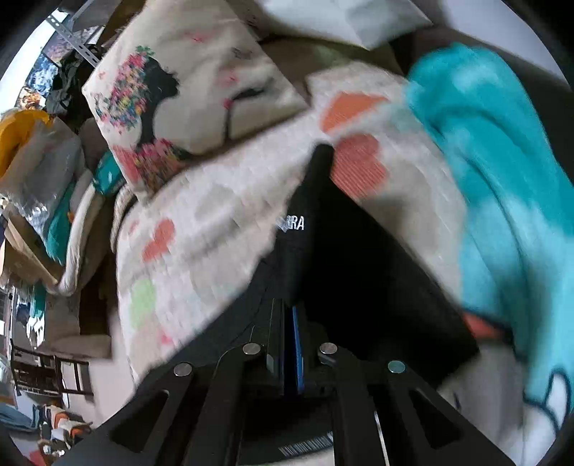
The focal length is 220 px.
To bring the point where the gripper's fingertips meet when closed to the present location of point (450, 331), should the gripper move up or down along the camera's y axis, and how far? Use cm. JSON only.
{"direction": "down", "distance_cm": 3.3}

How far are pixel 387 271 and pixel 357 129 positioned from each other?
17.0 centimetres

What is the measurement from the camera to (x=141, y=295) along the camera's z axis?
321 millimetres

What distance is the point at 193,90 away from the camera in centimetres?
23.7

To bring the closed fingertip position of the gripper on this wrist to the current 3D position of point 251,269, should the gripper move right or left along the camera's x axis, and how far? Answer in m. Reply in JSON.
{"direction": "left", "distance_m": 0.039}

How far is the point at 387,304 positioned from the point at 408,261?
42 millimetres

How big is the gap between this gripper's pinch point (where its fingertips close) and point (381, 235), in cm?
11.3

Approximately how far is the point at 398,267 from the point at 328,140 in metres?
0.17

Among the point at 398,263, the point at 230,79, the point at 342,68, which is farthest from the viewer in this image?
the point at 342,68

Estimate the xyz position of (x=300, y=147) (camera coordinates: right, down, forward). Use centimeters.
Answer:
(2.2, -13.2, 26.9)

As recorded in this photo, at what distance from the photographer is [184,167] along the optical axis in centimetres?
34.8

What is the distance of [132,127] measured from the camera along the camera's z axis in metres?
0.26

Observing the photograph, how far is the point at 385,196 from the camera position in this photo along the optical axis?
0.682 feet

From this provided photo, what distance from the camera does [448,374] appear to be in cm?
12.5

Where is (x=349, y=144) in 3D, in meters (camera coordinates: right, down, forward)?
(0.078, -0.122, 0.233)

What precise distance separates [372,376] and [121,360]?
4.172ft

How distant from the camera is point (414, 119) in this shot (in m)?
0.21

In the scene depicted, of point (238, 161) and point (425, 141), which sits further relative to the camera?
point (238, 161)

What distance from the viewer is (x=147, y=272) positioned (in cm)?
32.8

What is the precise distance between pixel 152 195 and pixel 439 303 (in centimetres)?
49.0

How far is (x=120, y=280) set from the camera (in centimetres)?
37.5

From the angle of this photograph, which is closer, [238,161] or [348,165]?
[348,165]

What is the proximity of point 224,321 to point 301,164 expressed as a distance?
0.20 meters

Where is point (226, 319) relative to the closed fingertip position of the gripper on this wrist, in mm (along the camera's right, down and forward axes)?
(-65, 43, 99)

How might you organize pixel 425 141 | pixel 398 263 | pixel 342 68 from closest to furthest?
pixel 398 263
pixel 425 141
pixel 342 68

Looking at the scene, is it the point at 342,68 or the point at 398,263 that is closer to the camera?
the point at 398,263

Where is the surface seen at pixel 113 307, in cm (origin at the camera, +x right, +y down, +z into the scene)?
(-97.2, 34.0, 94.5)
